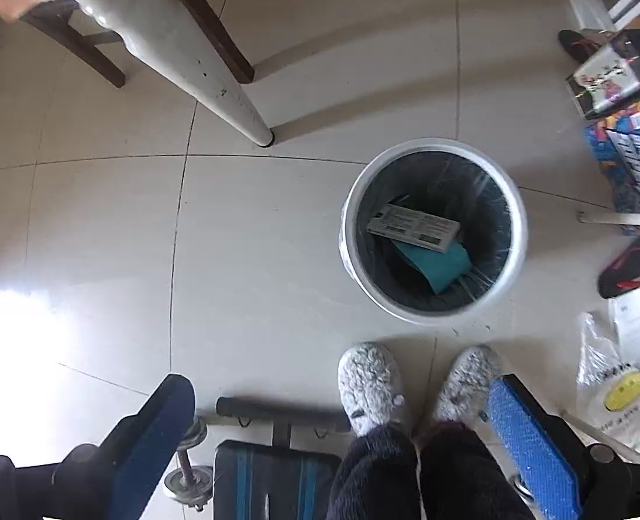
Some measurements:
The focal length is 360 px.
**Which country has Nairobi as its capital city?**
Nairobi is the capital city of Kenya.

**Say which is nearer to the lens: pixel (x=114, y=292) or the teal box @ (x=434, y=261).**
The teal box @ (x=434, y=261)

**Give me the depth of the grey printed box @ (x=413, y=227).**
57.5 centimeters

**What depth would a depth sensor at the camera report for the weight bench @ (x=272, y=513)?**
63.4 centimeters

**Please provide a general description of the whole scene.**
The photo looks down on a pale tiled floor, where a person in fuzzy, light grey footwear and dark trousers stands beside a round bin. Furniture legs are visible at the upper left, and assorted items, including a clear plastic bag, are gathered along the right side. Two blue-padded gripper jaws extend into view from the lower corners.

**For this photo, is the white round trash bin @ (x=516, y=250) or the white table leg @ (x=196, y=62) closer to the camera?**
The white table leg

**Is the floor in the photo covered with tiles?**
Yes, the floor is covered with light-coloured tiles.

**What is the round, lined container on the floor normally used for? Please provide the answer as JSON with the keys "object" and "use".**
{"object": "trash bin", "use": "holding waste until it is thrown away"}

